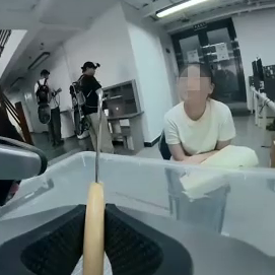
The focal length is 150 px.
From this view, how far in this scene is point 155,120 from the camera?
297.5 cm

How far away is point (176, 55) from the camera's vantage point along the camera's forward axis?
153.68 inches

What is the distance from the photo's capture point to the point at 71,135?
3486 mm

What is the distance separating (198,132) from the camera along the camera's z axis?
820 mm

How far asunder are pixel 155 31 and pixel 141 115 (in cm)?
201.2

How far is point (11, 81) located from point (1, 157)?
563.8cm

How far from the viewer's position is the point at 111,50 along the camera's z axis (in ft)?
8.098

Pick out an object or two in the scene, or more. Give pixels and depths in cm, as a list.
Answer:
- wooden bar (93,261): 7.7 cm

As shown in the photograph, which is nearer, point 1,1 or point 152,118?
point 1,1

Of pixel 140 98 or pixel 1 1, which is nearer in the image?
pixel 1 1

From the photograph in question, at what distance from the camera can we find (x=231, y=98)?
3.719 m

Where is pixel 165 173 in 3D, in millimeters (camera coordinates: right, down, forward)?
(54, 69, 289)

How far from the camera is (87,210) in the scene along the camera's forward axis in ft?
0.306

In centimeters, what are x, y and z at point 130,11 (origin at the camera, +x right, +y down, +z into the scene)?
(-2.3, -225.9, 226.0)

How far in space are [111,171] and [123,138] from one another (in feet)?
7.651

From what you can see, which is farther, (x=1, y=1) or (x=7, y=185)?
(x=1, y=1)

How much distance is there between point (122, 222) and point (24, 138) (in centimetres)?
398.7

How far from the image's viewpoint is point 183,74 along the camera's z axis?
718mm
